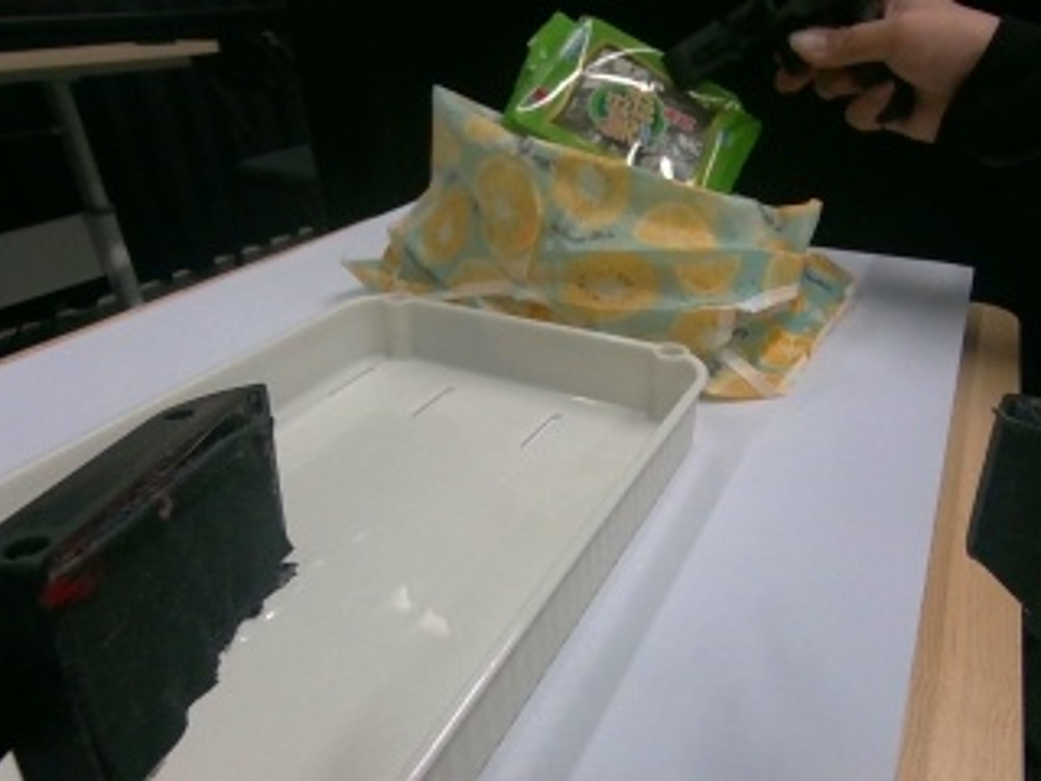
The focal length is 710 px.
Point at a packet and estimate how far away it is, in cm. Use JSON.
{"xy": [596, 102], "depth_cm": 42.4}
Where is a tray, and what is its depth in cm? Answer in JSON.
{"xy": [486, 431], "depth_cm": 33.9}
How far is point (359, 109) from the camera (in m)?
1.12
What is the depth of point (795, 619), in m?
0.24
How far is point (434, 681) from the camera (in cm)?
21.8
